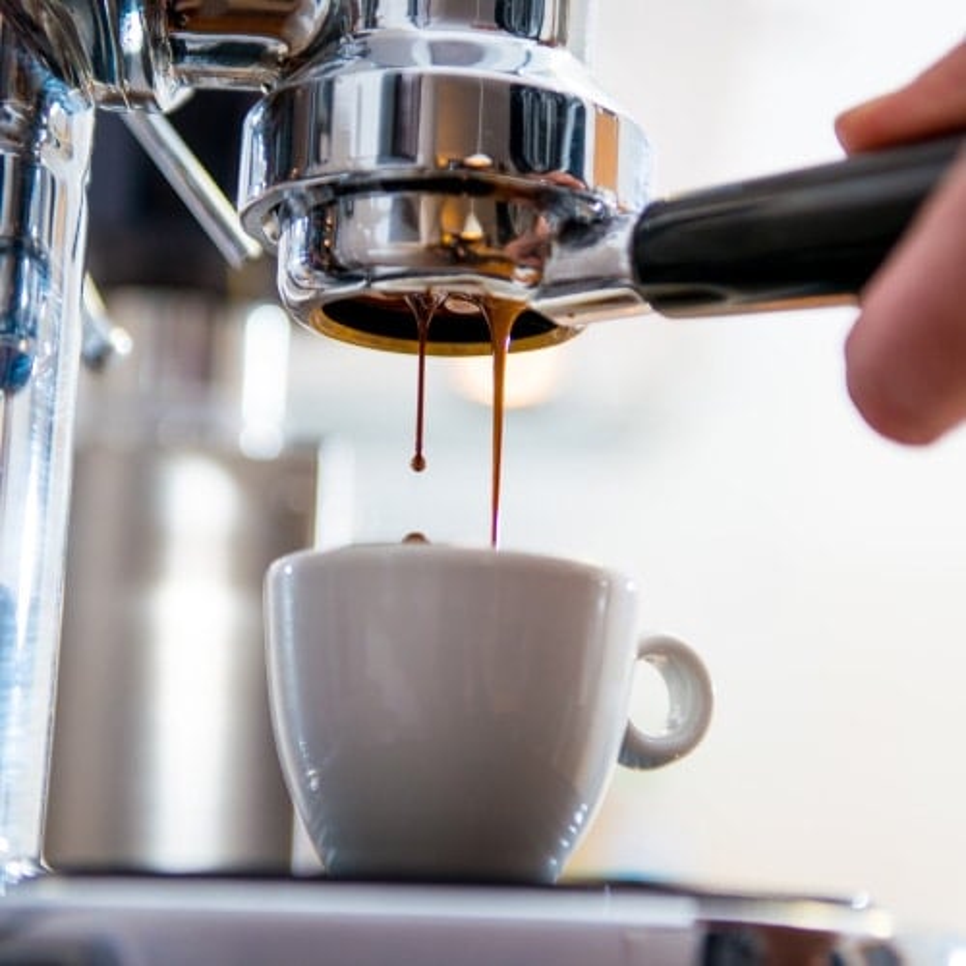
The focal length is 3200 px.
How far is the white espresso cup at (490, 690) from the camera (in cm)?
50.4
